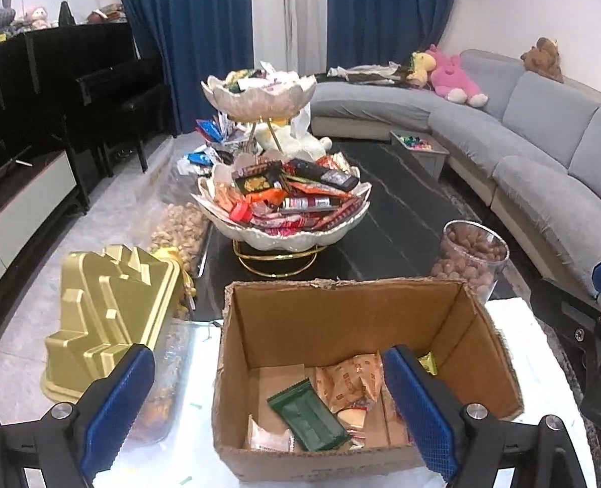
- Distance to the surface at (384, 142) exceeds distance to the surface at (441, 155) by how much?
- Approximately 0.27 m
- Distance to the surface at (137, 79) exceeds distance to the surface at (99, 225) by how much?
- Approximately 0.34 m
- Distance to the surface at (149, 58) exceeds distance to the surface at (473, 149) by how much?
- Approximately 0.53 m
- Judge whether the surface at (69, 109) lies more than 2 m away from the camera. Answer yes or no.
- No
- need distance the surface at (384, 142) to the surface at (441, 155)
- Approximately 0.39 m
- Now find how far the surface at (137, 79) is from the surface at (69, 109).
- Approximately 0.71 m
